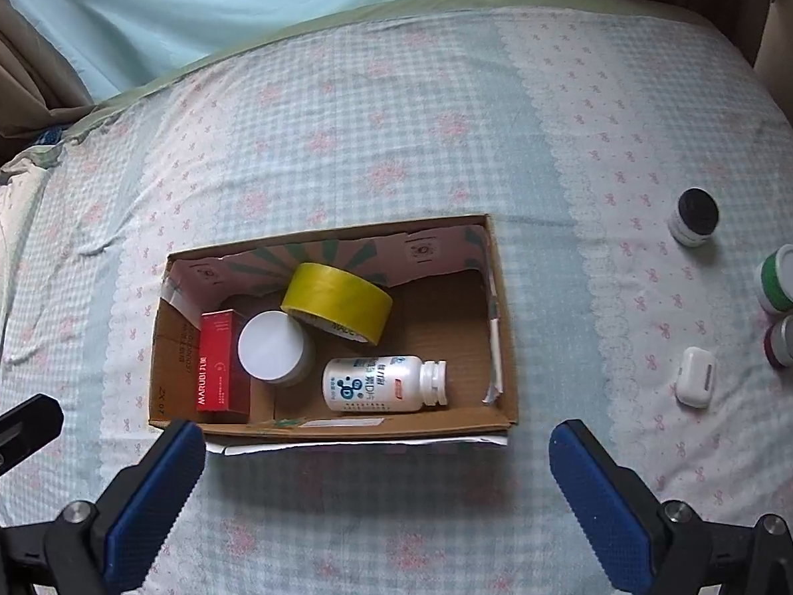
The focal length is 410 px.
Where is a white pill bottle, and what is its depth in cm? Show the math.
Location: (384, 383)
Opposite edges: (322, 387), (446, 383)
Size in pixels = √((446 − 322)² + (387 − 383)²) = 124 px
Real size ≈ 10.7 cm
Distance from the camera = focal length × real size ÷ size in pixels = 410 × 10.7 ÷ 124 = 35.4 cm
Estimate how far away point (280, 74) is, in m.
0.569
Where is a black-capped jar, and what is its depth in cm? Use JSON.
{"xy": [695, 216], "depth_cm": 31.7}
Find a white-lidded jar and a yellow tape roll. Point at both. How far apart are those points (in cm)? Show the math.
White-lidded jar: at (272, 348), depth ≈ 37.9 cm
Yellow tape roll: at (337, 297), depth ≈ 33.1 cm
Difference across the image ≈ 8.1 cm
Depth difference = 37.9 − 33.1 = 4.8 cm
Total distance = √(difference across the image² + depth difference²) = √(8.1² + 4.8²) = 9.4 cm
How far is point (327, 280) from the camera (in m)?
0.332
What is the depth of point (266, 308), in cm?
43.4
